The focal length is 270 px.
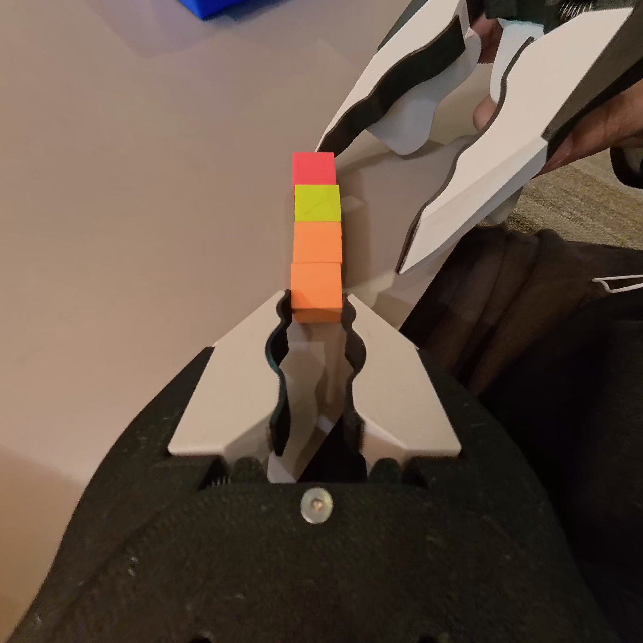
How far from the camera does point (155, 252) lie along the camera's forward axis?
0.168 meters

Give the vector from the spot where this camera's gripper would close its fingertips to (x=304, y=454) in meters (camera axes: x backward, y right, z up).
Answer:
(0.017, -0.008, -0.081)

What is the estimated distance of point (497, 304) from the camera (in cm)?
19.0

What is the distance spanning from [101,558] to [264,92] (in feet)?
0.909

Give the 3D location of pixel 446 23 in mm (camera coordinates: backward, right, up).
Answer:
(-122, 56, 135)

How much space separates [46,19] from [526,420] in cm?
47.1

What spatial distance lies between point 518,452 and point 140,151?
10.40 inches

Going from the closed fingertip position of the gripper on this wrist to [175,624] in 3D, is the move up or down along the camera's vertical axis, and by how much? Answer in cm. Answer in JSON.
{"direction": "down", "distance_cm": 5.7}

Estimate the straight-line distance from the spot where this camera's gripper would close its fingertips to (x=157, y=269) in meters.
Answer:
0.102

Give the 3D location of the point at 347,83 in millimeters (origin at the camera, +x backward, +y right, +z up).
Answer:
(-218, 21, 193)

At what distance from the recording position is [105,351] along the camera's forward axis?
148 mm

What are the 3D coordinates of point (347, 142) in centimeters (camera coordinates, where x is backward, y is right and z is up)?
(-16.3, 1.6, 10.8)

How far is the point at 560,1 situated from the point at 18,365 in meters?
0.288

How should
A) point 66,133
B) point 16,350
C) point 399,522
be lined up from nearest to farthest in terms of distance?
point 399,522 < point 16,350 < point 66,133

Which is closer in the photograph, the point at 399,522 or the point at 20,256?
the point at 399,522

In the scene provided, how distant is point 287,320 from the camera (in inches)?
4.29

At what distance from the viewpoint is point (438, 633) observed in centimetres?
3.7

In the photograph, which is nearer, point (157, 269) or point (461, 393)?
point (461, 393)

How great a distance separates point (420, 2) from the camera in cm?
13.2

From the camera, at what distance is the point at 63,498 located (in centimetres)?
12.7

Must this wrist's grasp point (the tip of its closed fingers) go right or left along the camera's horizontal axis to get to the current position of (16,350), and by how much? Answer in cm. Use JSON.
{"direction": "left", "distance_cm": 16.7}

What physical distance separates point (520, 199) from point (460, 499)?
4.218 feet

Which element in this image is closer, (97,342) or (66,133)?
(97,342)

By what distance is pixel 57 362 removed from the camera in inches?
5.74

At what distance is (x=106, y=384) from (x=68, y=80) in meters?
0.247

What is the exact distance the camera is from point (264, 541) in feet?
0.150

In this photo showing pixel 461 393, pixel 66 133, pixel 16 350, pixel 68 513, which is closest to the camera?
pixel 461 393
